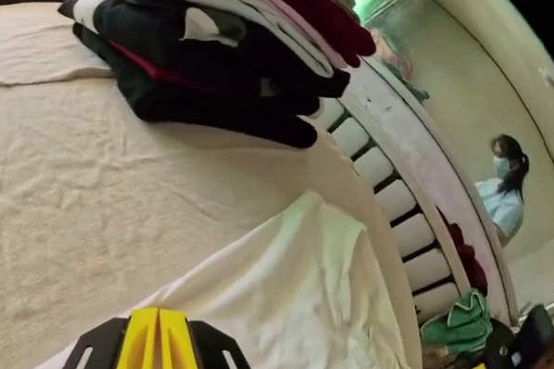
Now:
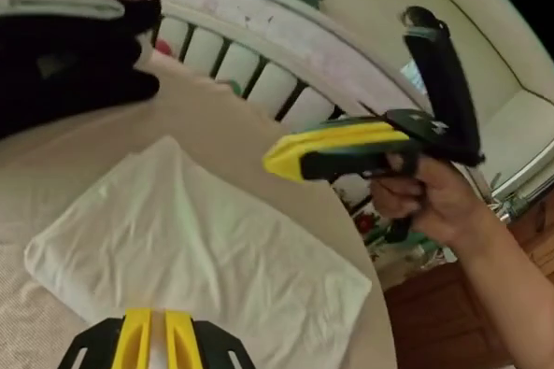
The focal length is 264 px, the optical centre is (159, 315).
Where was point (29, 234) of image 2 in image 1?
[233, 220]
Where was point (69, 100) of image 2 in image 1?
[260, 123]
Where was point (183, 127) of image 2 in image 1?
[327, 185]
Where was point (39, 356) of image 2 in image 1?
[236, 326]
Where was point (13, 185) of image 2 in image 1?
[217, 171]
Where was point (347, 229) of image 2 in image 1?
[413, 310]
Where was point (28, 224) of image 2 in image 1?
[232, 212]
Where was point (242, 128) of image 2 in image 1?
[361, 202]
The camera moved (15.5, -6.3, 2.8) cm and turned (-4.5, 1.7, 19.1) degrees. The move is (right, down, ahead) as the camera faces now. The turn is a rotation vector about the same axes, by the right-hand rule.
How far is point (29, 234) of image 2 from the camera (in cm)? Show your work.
In image 1: (233, 220)
Lens distortion: too large to triangulate
Depth by eye ≈ 23.0 cm
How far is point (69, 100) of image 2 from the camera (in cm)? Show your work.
In image 1: (260, 123)
Lens distortion: too large to triangulate
Depth by eye ≈ 26.8 cm
